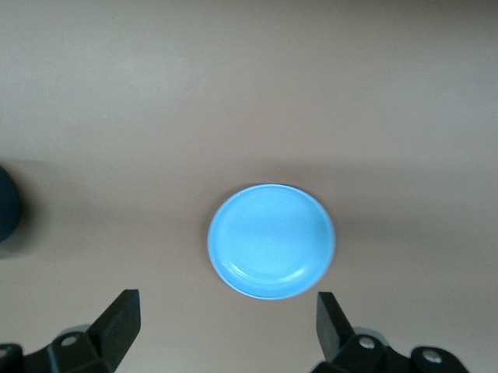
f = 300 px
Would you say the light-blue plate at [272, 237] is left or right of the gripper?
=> right
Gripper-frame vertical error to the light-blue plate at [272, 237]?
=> 0.060 meters down
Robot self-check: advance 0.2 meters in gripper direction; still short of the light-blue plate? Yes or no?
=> yes
